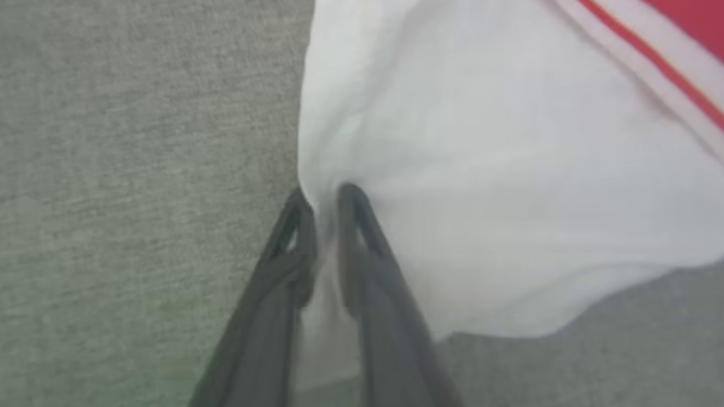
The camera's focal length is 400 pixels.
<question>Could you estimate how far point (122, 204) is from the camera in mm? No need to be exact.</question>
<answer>I'd estimate 98 mm.</answer>
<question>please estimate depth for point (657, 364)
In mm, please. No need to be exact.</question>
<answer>I'd estimate 109 mm.</answer>
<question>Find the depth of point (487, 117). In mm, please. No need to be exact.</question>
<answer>Somewhere near 100 mm.</answer>
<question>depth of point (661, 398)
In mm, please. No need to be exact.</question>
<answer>It's 108 mm away.</answer>
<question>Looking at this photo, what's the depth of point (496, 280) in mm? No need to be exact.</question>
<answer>Roughly 97 mm from the viewpoint.</answer>
